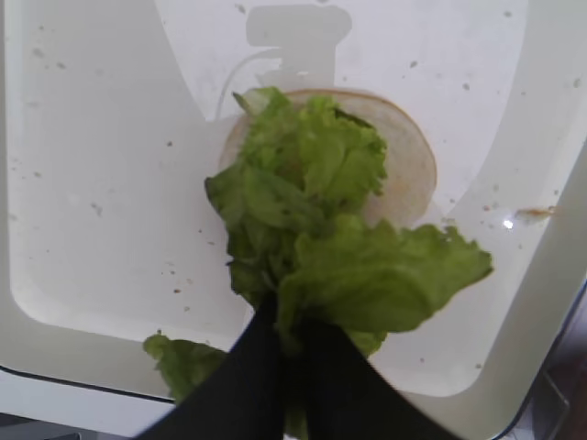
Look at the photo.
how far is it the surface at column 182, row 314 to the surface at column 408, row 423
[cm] 16.9 centimeters
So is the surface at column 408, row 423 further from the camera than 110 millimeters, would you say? No
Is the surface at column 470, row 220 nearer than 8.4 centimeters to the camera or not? No
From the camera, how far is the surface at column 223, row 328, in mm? 219 millimeters
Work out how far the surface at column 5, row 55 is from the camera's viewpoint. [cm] 17.6 centimeters
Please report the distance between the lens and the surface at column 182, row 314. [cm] 21.6 centimeters
